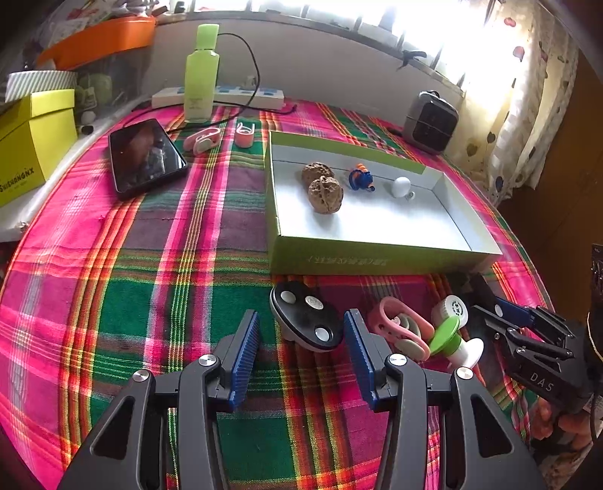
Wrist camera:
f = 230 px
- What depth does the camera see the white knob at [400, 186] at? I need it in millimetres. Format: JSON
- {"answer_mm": 231}
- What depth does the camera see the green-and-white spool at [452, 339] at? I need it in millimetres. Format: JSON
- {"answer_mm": 118}
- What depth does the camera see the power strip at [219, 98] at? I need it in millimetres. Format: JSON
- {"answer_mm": 323}
